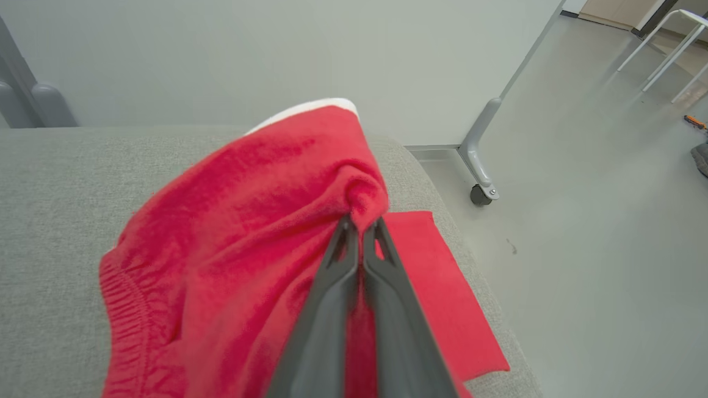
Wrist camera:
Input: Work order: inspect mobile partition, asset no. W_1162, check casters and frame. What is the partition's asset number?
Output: The partition's asset number is W_1162.
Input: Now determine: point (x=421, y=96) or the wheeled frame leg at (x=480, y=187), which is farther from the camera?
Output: wheeled frame leg at (x=480, y=187)
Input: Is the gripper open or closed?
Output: Closed on red fabric
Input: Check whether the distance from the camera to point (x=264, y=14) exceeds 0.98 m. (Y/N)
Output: N
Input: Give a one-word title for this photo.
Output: Fabric
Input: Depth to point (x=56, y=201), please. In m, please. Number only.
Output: 0.219
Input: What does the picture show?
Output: A dark gripper holds a piece of red fabric above a grey surface, with a pale floor in the background.
